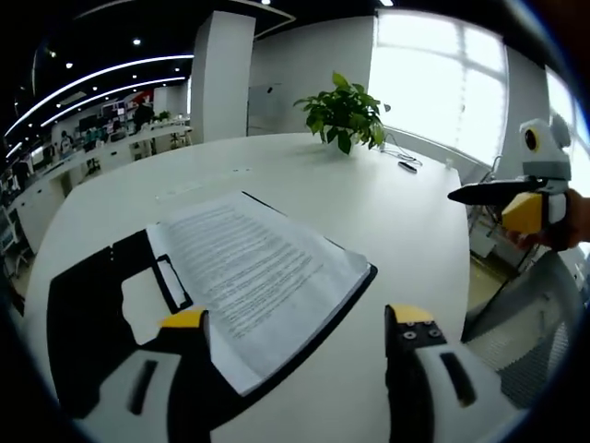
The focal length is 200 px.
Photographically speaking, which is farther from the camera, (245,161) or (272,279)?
(245,161)

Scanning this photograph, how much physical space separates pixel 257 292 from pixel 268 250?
0.224ft

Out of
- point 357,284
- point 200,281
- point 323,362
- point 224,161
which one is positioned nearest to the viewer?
point 323,362

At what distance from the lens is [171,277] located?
19.2 centimetres

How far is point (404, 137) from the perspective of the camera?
1.843 metres

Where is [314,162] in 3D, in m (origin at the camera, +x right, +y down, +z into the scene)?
(0.062, -0.206, 0.661)

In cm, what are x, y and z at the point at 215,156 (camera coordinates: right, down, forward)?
(-31.3, -24.9, 66.7)

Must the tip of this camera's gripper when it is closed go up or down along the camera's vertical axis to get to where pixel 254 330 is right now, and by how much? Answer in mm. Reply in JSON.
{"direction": "down", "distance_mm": 42}

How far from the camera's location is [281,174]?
52.4cm

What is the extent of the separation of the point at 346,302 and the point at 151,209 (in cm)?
40.0

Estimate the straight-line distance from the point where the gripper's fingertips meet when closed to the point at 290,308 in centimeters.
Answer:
7.1

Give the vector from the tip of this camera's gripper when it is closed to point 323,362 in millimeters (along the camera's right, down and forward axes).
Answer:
(20, 71, 28)

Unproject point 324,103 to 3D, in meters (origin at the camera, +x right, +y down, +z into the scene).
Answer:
(0.121, -0.529, 0.754)

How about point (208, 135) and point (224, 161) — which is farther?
point (208, 135)

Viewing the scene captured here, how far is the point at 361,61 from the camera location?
5.790 feet

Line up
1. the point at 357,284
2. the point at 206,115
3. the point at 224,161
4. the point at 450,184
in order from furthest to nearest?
the point at 206,115
the point at 450,184
the point at 224,161
the point at 357,284

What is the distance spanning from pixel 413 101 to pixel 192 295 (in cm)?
250.4

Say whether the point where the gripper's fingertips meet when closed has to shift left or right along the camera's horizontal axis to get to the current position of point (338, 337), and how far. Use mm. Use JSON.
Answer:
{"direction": "right", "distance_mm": 38}

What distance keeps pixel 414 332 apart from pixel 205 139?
9.485 feet

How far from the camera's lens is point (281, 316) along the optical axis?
0.172 metres

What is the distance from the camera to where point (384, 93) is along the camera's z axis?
71.06 inches

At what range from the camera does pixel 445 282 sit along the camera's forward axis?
226 millimetres

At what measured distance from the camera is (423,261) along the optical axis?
26.7 centimetres

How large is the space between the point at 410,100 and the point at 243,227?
94.06 inches

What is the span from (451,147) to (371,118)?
1.648 meters

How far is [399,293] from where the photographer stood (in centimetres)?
21.5

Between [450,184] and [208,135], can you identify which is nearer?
[450,184]
